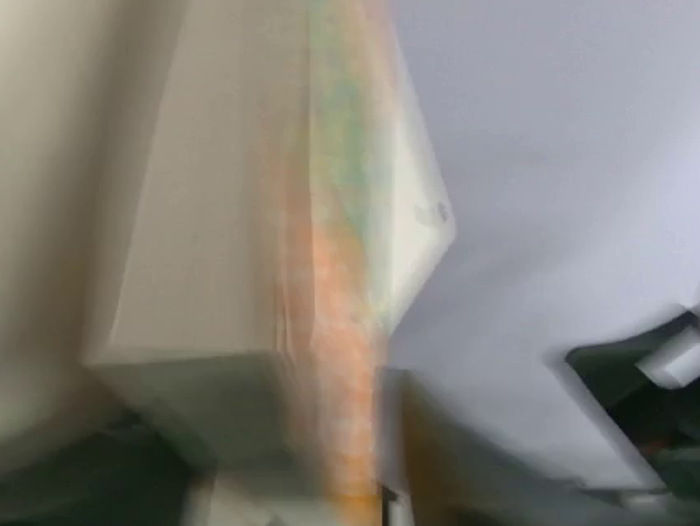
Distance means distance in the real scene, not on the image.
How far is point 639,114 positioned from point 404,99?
270 millimetres

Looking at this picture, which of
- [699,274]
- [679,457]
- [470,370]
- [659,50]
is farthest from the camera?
[470,370]

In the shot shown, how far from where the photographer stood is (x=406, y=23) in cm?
77.5

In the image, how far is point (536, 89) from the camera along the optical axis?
76.8 cm

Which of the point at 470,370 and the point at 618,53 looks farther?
the point at 470,370

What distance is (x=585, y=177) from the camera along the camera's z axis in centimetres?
79.6

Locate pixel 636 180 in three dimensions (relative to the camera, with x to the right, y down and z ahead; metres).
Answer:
(0.339, -0.097, 0.783)

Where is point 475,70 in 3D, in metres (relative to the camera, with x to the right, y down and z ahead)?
(0.146, -0.225, 0.775)

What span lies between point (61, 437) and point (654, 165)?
0.796 meters

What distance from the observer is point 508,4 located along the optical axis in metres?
0.737

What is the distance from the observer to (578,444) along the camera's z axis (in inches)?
38.05

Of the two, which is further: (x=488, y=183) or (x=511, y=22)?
(x=488, y=183)

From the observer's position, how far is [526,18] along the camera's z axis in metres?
0.739

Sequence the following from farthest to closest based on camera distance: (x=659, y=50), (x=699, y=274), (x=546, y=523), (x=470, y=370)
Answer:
(x=470, y=370)
(x=699, y=274)
(x=659, y=50)
(x=546, y=523)

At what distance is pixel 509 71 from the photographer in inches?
30.18

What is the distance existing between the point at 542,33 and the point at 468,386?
1.630 feet

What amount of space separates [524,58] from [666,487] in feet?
1.759

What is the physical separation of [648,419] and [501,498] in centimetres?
40.0

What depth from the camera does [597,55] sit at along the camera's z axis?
737 mm

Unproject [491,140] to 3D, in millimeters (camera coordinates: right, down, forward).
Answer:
(172, -148, 806)

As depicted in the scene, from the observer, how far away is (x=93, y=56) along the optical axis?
0.121 meters

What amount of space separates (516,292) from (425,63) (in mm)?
323
